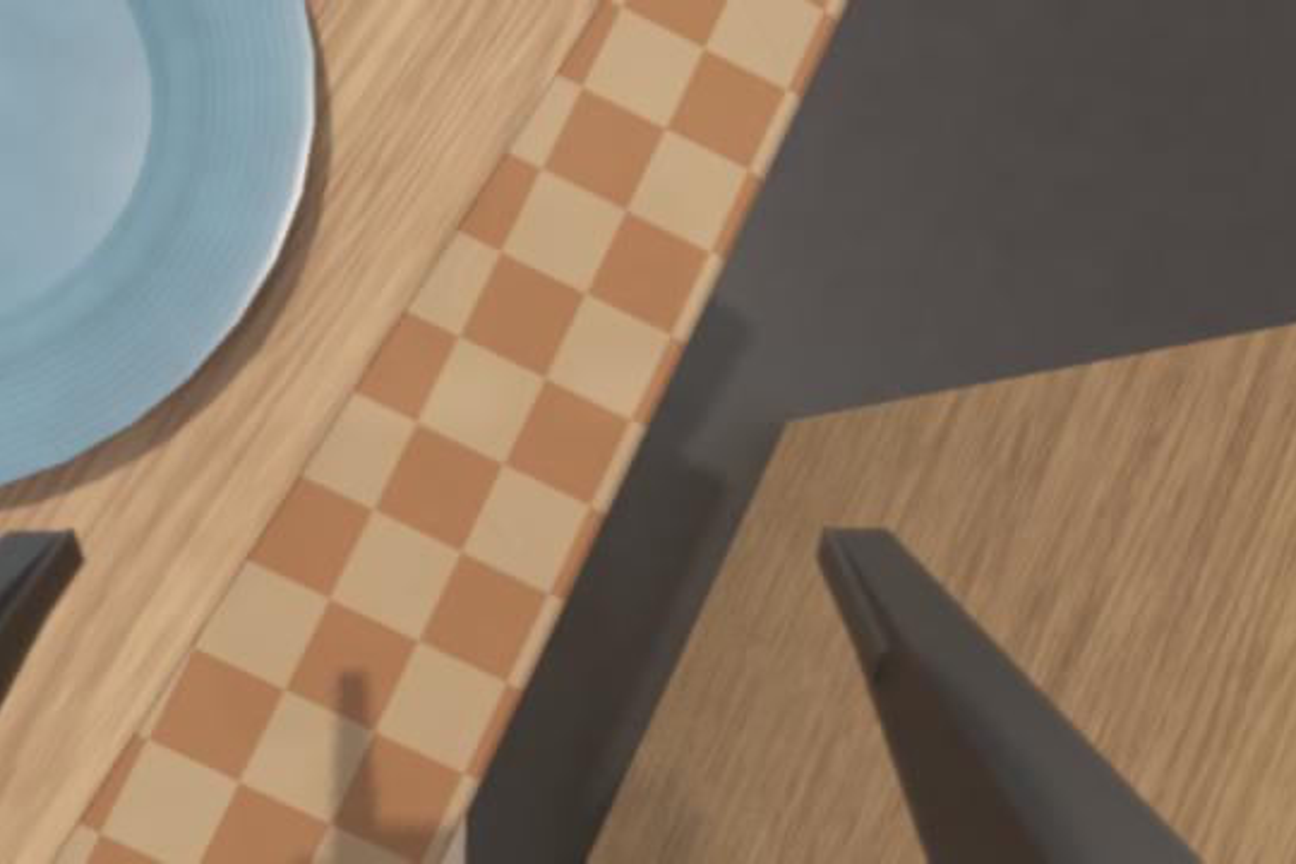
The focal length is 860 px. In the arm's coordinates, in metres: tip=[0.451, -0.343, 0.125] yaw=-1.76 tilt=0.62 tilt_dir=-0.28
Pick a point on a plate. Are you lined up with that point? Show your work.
Plate: at (10, 224)
Spot straight below the gripper: (467, 508)
Error right in the picture ≈ -0.119 m
Error up in the picture ≈ 0.076 m
Picture right, in the arm's axes = (cos(yaw), sin(yaw)) = (cos(-1.76), sin(-1.76)) = (-0.188, -0.982)
Picture up, in the arm's axes = (-sin(yaw), cos(yaw)) = (0.982, -0.188)
Move = error right * picture right + error up * picture up = -0.119 * (-0.188, -0.982) + 0.076 * (0.982, -0.188) = (0.097, 0.103) m
Target = tip + move = (0.451, -0.343) + (0.097, 0.103) = (0.548, -0.240) m
Distance to move = sqrt(0.097^2 + 0.103^2) = 0.141 m
Lined up (within 0.02 m)? 0.141 >= 0.02, so no
